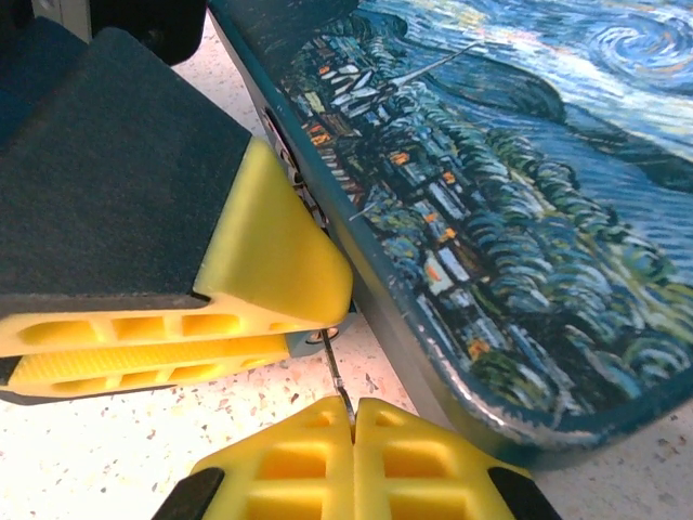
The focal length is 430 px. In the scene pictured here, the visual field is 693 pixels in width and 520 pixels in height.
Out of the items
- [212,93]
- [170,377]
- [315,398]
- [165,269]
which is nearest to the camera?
[165,269]

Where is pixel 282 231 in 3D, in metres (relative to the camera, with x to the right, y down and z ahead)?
(-0.013, -0.006, 0.082)

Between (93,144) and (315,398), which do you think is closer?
(93,144)

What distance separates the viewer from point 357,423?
0.258 ft

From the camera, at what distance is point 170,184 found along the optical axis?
69 mm

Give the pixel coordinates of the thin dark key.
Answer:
(336, 375)

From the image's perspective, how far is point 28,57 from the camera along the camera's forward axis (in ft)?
0.239

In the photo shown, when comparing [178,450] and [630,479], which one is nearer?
[630,479]

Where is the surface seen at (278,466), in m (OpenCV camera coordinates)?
(-0.012, 0.035, 0.073)

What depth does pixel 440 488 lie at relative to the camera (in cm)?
5.9

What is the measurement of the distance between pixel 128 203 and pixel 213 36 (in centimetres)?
28.7

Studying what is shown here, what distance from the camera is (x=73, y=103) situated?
0.221 ft

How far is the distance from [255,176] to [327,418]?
1.90 inches

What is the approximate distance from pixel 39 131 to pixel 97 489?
128 millimetres

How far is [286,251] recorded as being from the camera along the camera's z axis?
8.2 cm

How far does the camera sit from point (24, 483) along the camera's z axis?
0.147 metres

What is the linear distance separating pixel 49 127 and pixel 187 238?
27mm

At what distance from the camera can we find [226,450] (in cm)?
7.0
